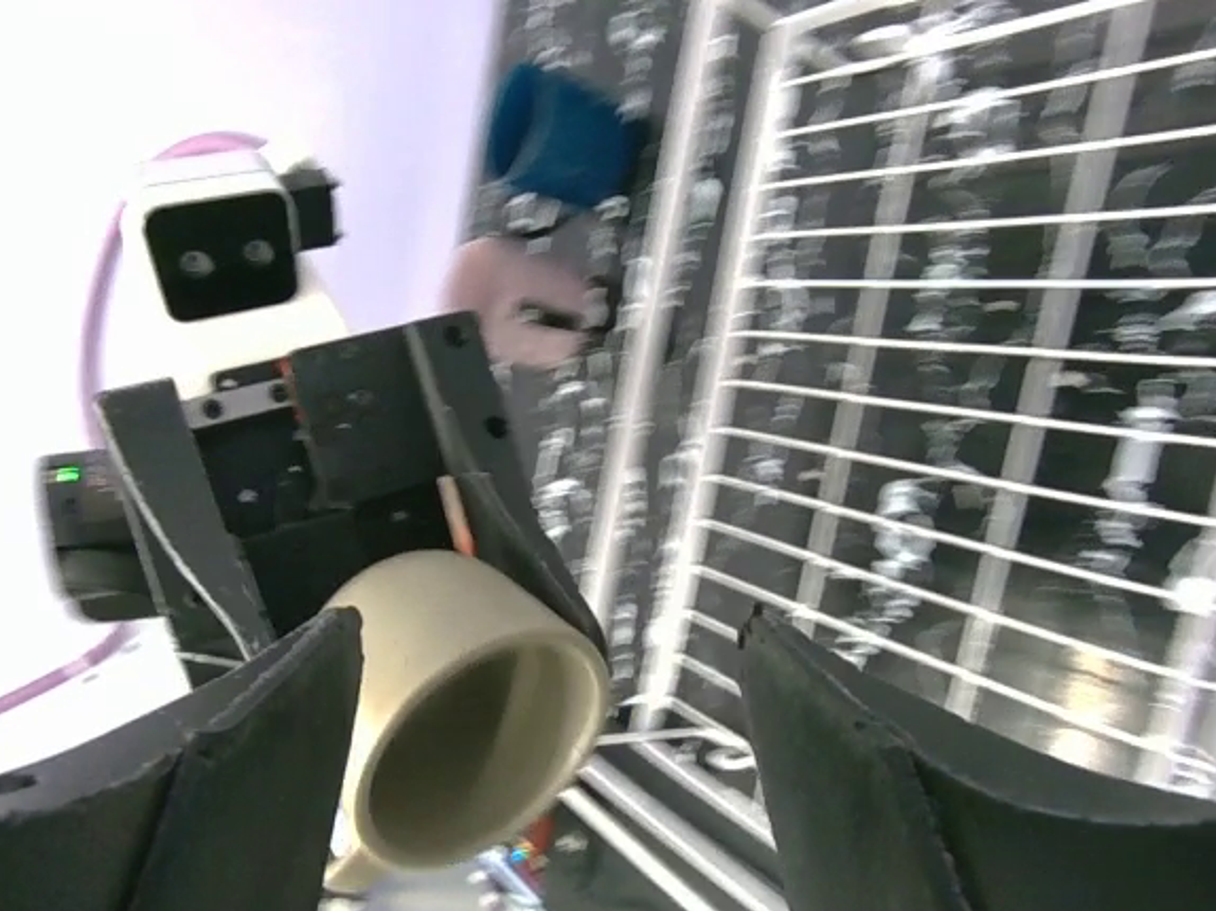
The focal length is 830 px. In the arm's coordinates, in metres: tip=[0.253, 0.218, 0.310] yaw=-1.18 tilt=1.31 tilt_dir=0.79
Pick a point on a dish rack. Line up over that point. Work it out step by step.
Dish rack: at (943, 397)
Spot straight below the gripper: (1193, 664)
Gap right in the image ≈ -0.081 m
Gap up in the image ≈ 0.132 m
Image right, in the arm's axes = (cos(yaw), sin(yaw)) = (cos(-1.18), sin(-1.18)) = (0.381, -0.925)
Image up, in the arm's axes = (-sin(yaw), cos(yaw)) = (0.925, 0.381)
Move = gap right * image right + gap up * image up = -0.081 * (0.381, -0.925) + 0.132 * (0.925, 0.381) = (0.091, 0.125) m
New position = tip + move = (0.253, 0.218) + (0.091, 0.125) = (0.344, 0.343) m
Length of the move = sqrt(0.091^2 + 0.125^2) = 0.155 m
Lined up before moving (within 0.02 m)? 0.155 >= 0.02, so no
